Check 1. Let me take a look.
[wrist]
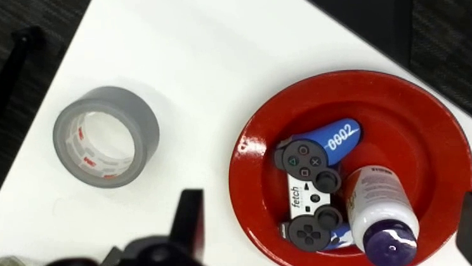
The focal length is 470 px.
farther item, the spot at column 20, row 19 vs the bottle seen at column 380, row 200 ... the spot at column 20, row 19
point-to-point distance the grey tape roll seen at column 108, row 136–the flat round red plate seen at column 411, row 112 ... 33.8 cm
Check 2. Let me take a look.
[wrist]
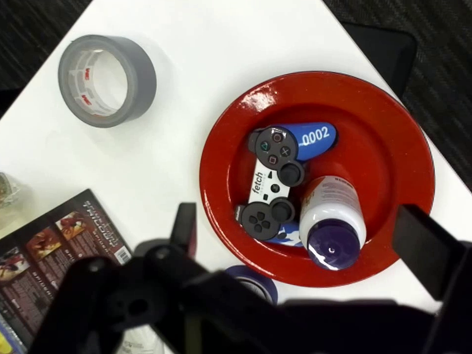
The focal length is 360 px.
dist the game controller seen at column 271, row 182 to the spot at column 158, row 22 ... 22.8 cm
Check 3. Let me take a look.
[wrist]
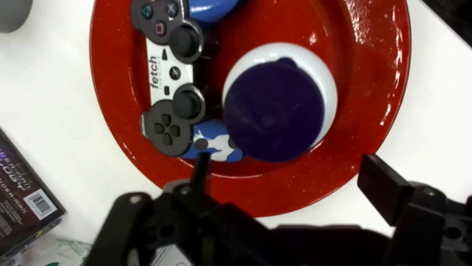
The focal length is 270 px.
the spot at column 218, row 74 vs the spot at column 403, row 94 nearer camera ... the spot at column 403, row 94
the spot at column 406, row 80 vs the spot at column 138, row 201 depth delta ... 9.5 cm
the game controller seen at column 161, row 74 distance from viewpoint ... 22.3 cm
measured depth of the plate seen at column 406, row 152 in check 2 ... 39.6 cm
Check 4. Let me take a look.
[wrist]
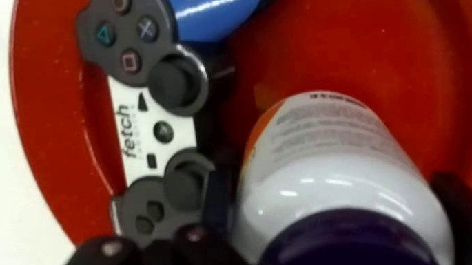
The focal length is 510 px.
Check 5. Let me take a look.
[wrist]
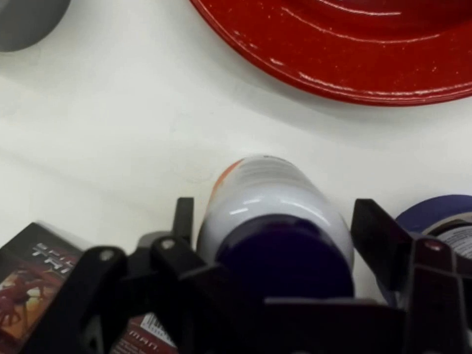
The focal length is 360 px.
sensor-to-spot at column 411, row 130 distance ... 22.2 cm
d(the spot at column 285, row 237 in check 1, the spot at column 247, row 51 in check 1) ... 21.0 cm
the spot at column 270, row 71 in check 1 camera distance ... 49.4 cm
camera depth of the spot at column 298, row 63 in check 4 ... 22.0 cm
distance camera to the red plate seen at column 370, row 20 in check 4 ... 20.9 cm
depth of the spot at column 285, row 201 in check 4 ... 13.5 cm
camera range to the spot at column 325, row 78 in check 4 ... 21.9 cm
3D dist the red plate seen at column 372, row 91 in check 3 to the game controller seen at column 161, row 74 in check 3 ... 16.8 cm
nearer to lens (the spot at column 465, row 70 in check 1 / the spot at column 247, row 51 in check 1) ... the spot at column 247, row 51 in check 1
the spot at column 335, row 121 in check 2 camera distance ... 41.2 cm
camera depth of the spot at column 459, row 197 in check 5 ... 22.1 cm
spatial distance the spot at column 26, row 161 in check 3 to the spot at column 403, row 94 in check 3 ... 41.1 cm
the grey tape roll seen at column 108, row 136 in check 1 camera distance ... 54.3 cm
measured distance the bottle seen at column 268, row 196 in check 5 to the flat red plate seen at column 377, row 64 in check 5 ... 11.0 cm
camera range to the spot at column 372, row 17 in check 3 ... 19.6 cm
